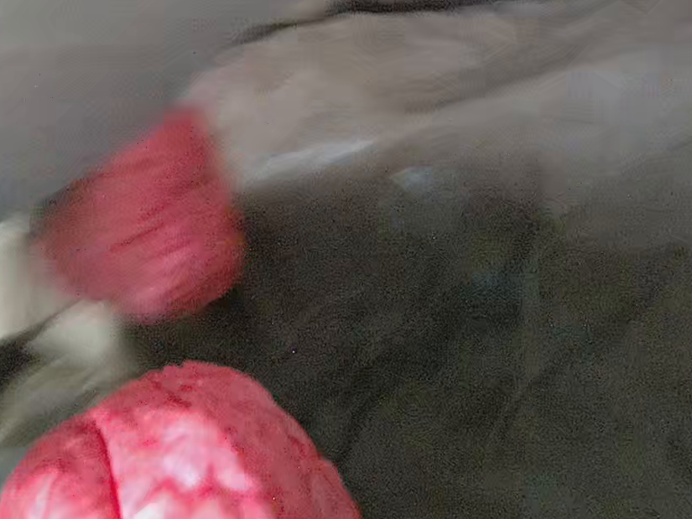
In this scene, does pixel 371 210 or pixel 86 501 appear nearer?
pixel 86 501

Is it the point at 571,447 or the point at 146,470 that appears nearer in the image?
the point at 146,470

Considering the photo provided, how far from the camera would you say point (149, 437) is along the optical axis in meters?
0.081

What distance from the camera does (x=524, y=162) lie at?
0.642 feet

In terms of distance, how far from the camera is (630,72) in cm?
19.7

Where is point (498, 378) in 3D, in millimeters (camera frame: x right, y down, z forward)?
(39, 30, 177)

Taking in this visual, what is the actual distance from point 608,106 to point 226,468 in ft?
0.536

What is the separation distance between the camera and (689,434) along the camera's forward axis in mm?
165

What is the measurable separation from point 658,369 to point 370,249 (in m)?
0.078

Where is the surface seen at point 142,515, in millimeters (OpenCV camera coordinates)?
(-28, 33, 75)

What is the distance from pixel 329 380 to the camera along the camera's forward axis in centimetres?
18.6

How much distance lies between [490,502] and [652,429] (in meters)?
0.041

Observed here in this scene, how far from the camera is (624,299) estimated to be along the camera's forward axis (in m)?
0.177

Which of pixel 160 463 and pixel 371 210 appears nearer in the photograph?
pixel 160 463

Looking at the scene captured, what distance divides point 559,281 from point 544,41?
77 millimetres

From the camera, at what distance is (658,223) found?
181 mm

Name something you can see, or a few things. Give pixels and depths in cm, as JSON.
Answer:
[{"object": "apple", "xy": [169, 513], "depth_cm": 7.5}]

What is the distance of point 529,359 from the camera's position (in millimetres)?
177
